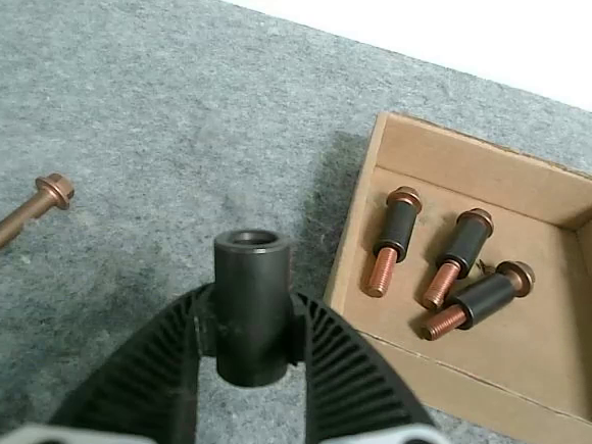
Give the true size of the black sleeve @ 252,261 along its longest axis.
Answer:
about 3.9 centimeters
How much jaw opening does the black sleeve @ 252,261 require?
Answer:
about 2.2 centimeters
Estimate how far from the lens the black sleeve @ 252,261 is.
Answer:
about 10.7 centimeters
